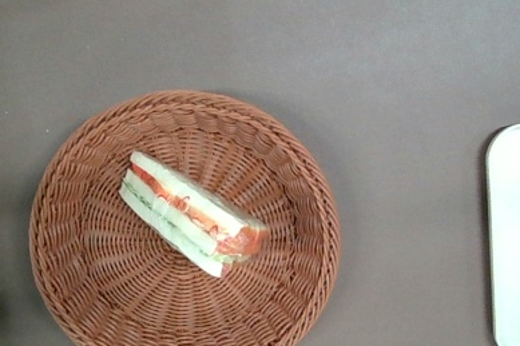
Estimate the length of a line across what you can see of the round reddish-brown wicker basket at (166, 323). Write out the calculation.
True size ≈ 29.1 cm
Edges: (30, 239), (338, 239)
Apparent size = 338 - 30 = 308 px
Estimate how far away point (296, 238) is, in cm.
53.8
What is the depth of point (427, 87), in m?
0.521
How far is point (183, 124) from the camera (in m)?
0.495
